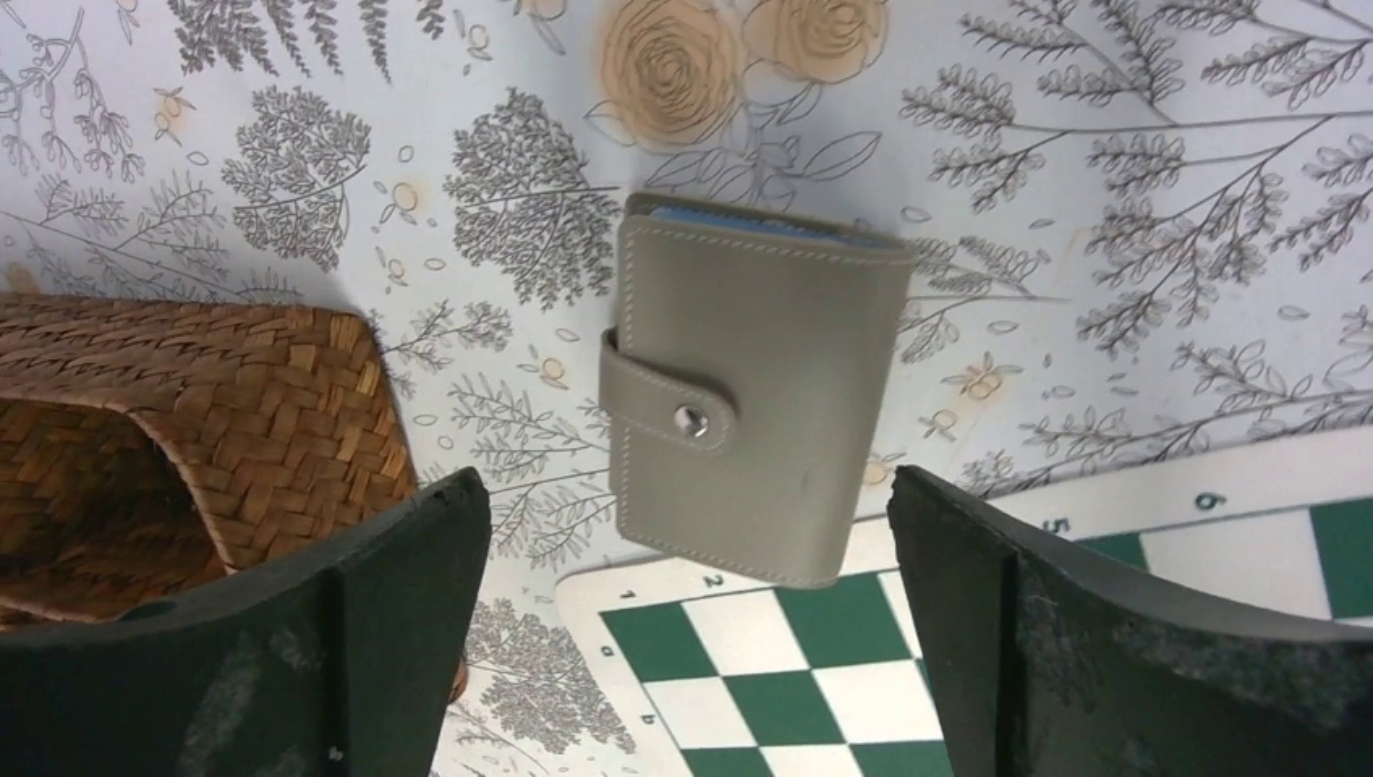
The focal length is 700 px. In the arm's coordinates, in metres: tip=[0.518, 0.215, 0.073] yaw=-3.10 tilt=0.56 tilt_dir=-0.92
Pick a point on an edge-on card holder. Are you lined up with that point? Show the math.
Edge-on card holder: pixel (745, 347)
Going straight down, the gripper lands at: (748, 396)
Gap right in the image: about -0.001 m
Gap up in the image: about 0.014 m
Image right, in the arm's axes = (cos(yaw), sin(yaw)) = (cos(-3.10), sin(-3.10)) = (-0.999, -0.042)
Image up, in the arm's axes = (-sin(yaw), cos(yaw)) = (0.042, -0.999)
Move = gap right * image right + gap up * image up = -0.001 * (-0.999, -0.042) + 0.014 * (0.042, -0.999) = (0.002, -0.014) m
Target = tip + move = (0.518, 0.215) + (0.002, -0.014) = (0.520, 0.201) m
Length of the move = sqrt(0.002^2 + (-0.014)^2) = 0.014 m
Lined up (within 0.02 m)? 0.014 < 0.02, so yes
